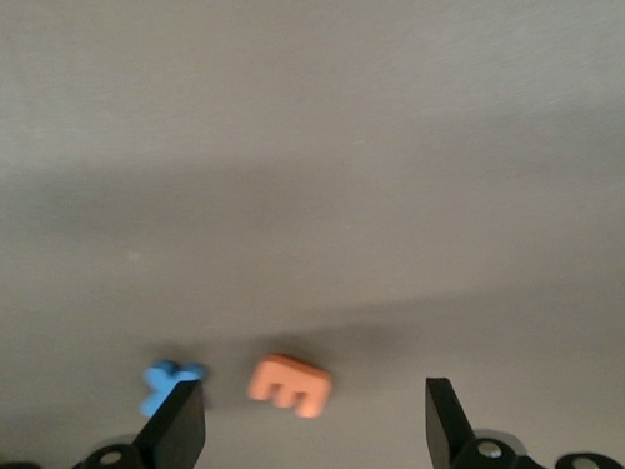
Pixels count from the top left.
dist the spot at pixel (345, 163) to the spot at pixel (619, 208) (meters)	0.12
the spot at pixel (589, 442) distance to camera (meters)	0.23
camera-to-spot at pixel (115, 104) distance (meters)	0.20
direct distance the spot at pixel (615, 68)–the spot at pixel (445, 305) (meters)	0.12
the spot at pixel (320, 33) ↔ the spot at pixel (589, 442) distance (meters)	0.23
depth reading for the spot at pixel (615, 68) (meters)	0.19
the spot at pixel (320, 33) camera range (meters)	0.19
